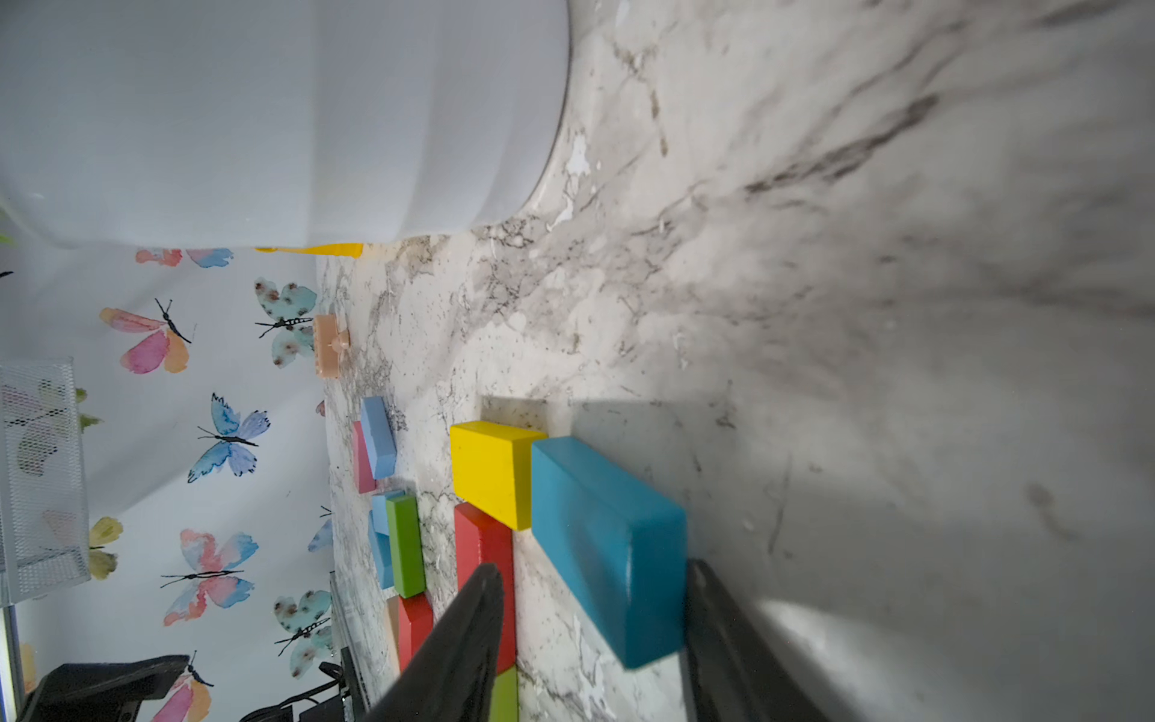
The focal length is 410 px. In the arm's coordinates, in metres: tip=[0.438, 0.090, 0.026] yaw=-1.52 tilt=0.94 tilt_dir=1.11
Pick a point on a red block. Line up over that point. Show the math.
Red block: at (483, 535)
Where the gripper would land: (591, 584)
Error right in the image ≈ -0.078 m
Error up in the image ≈ -0.021 m, after correcting for the viewing angle (in raw pixels, the point is above the landing spot)
Image right, in the arm's axes = (cos(yaw), sin(yaw)) = (cos(-1.52), sin(-1.52)) = (0.051, -0.999)
Image up, in the arm's axes = (-sin(yaw), cos(yaw)) = (0.999, 0.051)
Move = error right · image right + error up · image up = -0.078 · (0.051, -0.999) + (-0.021) · (0.999, 0.051) = (-0.025, 0.077) m
Target = tip + move = (0.438, 0.090) + (-0.025, 0.077) = (0.413, 0.167) m
Distance to move = √((-0.025)² + 0.077²) = 0.081 m
Lined up before moving (within 0.02 m)? 0.081 ≥ 0.02, so no
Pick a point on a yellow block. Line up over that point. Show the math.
Yellow block: at (491, 447)
Where the gripper would land: (591, 584)
Error right in the image ≈ -0.065 m
Error up in the image ≈ 0.016 m
Image right, in the arm's axes = (cos(yaw), sin(yaw)) = (cos(-1.52), sin(-1.52)) = (0.051, -0.999)
Image up, in the arm's axes = (-sin(yaw), cos(yaw)) = (0.999, 0.051)
Move = error right · image right + error up · image up = -0.065 · (0.051, -0.999) + 0.016 · (0.999, 0.051) = (0.013, 0.066) m
Target = tip + move = (0.438, 0.090) + (0.013, 0.066) = (0.451, 0.156) m
Distance to move = √(0.013² + 0.066²) = 0.067 m
Lined up before moving (within 0.02 m)? 0.067 ≥ 0.02, so no
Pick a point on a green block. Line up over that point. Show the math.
Green block: at (403, 505)
Where the gripper would land: (591, 584)
Error right in the image ≈ -0.222 m
Error up in the image ≈ -0.057 m, after correcting for the viewing angle (in raw pixels, the point is above the landing spot)
Image right, in the arm's axes = (cos(yaw), sin(yaw)) = (cos(-1.52), sin(-1.52)) = (0.051, -0.999)
Image up, in the arm's axes = (-sin(yaw), cos(yaw)) = (0.999, 0.051)
Move = error right · image right + error up · image up = -0.222 · (0.051, -0.999) + (-0.057) · (0.999, 0.051) = (-0.068, 0.219) m
Target = tip + move = (0.438, 0.090) + (-0.068, 0.219) = (0.370, 0.309) m
Distance to move = √((-0.068)² + 0.219²) = 0.229 m
Lined up before moving (within 0.02 m)? 0.229 ≥ 0.02, so no
